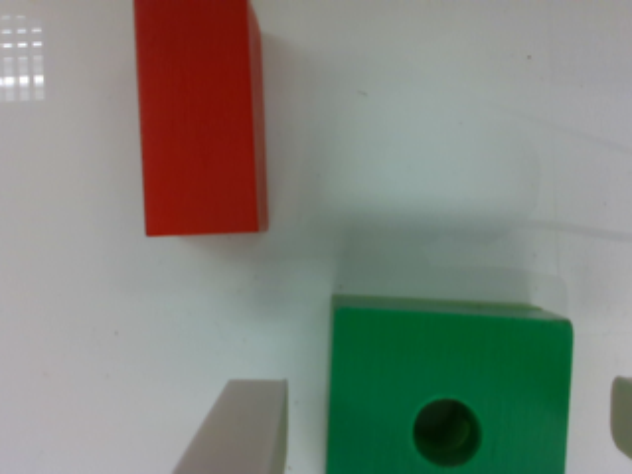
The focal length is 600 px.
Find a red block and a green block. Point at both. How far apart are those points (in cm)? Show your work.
Red block: pixel (202, 113), depth ≈ 15.0 cm
Green block: pixel (449, 390), depth ≈ 15.4 cm
Difference in the image plane ≈ 9.3 cm
Depth difference = 15.4 − 15.0 = 0.4 cm
Total distance = √(difference in the image plane² + depth difference²) = √(9.3² + 0.4²) = 9.3 cm
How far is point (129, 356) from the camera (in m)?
0.182
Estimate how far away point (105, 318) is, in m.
0.181
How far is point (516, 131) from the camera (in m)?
0.178
